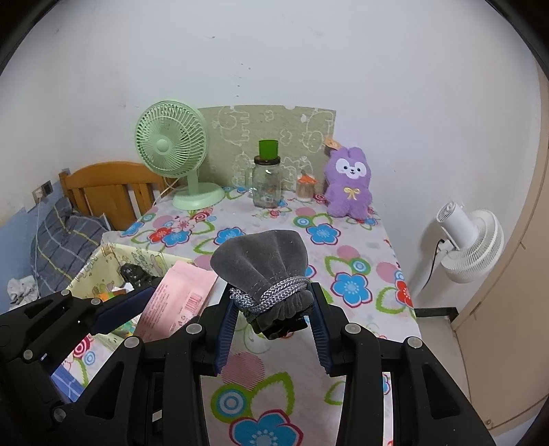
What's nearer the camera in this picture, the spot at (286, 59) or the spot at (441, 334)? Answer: The spot at (286, 59).
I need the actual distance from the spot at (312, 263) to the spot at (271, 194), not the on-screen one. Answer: Around 25 centimetres.
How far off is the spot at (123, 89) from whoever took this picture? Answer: Around 53 centimetres.
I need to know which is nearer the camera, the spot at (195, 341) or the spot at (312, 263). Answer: The spot at (195, 341).
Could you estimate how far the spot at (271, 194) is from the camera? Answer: Around 58 centimetres.
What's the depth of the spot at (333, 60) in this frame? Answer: Around 44 centimetres.
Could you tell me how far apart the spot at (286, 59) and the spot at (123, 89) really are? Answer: Around 64 centimetres.
